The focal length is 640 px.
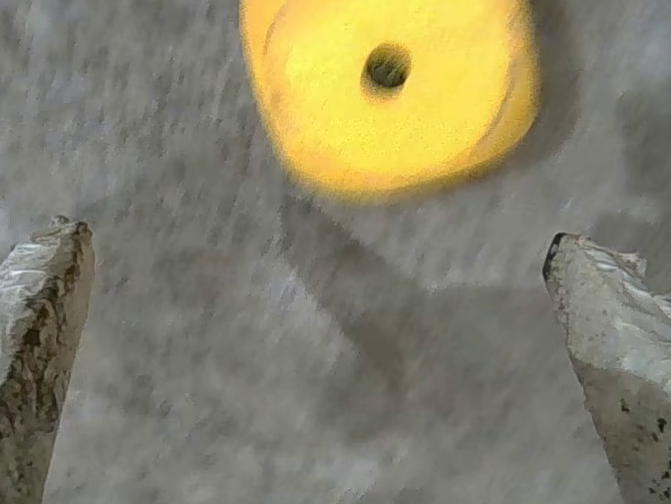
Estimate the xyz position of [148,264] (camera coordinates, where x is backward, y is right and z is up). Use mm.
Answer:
(-218, -66, -5)

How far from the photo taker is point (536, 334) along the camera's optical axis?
0.21 meters

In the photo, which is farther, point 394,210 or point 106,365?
point 106,365

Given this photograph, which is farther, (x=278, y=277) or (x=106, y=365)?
(x=106, y=365)

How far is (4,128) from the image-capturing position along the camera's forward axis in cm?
20.4

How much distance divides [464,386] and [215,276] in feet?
0.30

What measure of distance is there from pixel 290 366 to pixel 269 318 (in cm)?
2.0

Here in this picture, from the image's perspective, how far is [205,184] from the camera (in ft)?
0.67

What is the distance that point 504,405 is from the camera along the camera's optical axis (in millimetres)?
223

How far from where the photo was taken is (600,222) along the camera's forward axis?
19.7 centimetres

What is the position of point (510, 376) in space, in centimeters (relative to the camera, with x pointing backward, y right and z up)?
(-21.9, 5.8, -4.2)

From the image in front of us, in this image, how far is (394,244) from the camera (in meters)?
0.21

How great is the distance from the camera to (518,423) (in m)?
0.23

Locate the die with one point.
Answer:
(389,63)

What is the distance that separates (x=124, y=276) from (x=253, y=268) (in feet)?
0.16

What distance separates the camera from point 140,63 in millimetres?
193

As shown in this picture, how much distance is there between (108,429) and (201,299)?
76 millimetres

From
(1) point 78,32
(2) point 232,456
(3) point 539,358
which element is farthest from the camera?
(2) point 232,456
